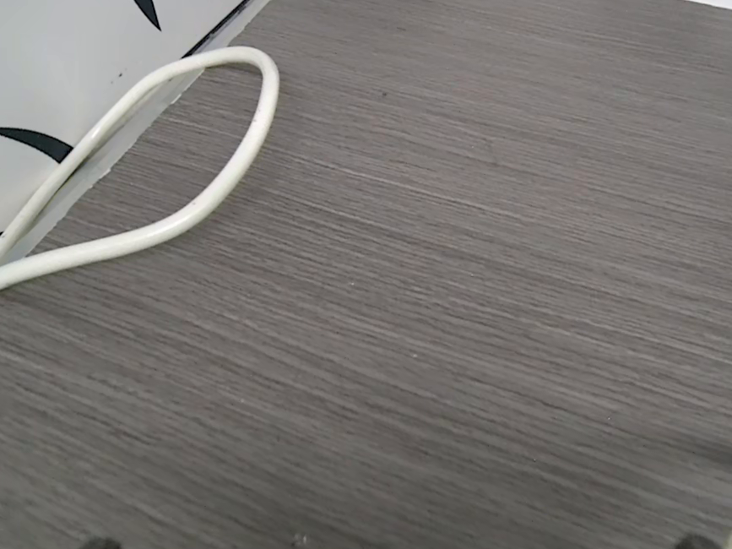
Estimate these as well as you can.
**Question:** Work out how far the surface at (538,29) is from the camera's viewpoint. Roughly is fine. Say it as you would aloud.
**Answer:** Thirty-three centimetres

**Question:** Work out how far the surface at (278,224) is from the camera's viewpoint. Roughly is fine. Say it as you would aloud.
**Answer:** Twenty-three centimetres

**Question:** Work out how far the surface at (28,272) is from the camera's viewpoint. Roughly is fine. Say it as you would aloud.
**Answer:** Twenty-one centimetres

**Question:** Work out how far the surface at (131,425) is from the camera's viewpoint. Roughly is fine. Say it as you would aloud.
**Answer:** Eighteen centimetres

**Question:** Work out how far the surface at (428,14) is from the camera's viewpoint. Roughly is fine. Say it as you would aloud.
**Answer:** Thirty-three centimetres

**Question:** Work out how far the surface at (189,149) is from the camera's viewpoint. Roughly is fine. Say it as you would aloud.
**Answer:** Twenty-six centimetres

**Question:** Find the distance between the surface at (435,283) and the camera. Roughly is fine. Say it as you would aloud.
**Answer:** Twenty-one centimetres

